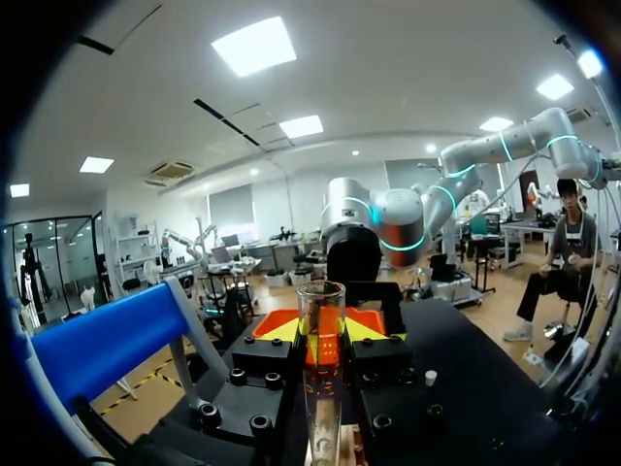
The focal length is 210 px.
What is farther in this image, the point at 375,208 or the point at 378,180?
the point at 378,180

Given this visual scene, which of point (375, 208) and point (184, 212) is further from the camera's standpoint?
point (184, 212)

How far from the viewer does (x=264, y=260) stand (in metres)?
5.394

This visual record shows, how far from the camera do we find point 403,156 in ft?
15.205

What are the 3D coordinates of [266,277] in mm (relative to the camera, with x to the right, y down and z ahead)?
(-1037, 651, 3824)

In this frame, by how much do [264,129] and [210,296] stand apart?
2532 mm

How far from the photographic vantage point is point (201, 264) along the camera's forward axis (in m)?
2.476

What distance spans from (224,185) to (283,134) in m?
2.875

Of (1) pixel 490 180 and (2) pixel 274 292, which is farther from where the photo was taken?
(1) pixel 490 180

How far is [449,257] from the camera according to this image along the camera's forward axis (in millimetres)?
2121

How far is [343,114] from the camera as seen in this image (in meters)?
2.579

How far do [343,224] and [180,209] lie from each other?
6.031 m

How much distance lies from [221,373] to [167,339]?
0.315 feet

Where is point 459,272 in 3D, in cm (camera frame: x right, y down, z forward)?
(162.4, 34.1, 200.4)

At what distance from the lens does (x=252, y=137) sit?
9.385 feet

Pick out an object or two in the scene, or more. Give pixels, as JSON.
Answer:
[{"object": "tube", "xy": [322, 320]}]

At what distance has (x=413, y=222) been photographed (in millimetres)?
359

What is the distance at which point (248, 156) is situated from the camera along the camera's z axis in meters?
3.654
